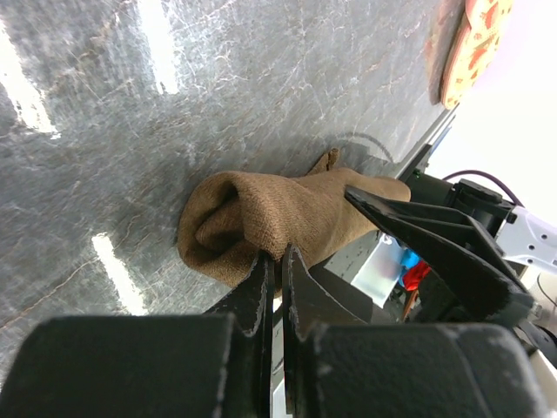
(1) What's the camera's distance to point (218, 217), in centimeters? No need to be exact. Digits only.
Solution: 15
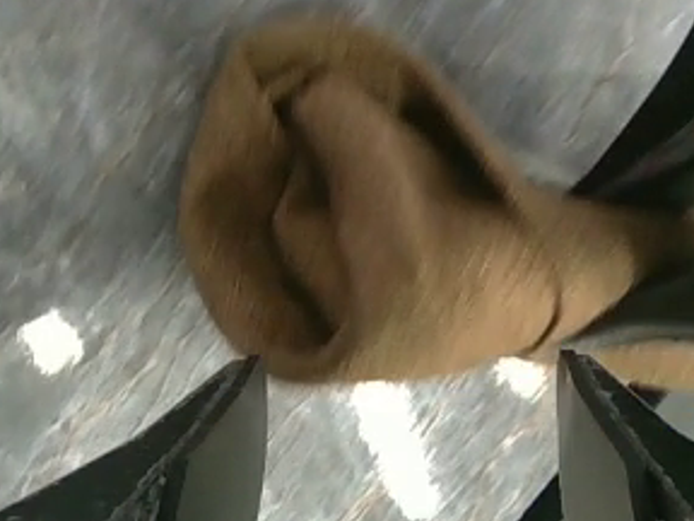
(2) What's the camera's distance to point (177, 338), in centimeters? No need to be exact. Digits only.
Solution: 18
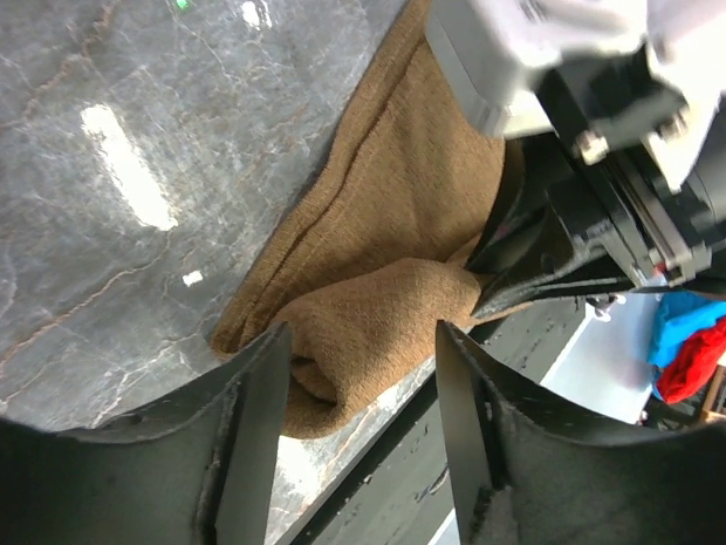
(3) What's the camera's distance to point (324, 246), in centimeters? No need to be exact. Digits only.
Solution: 21
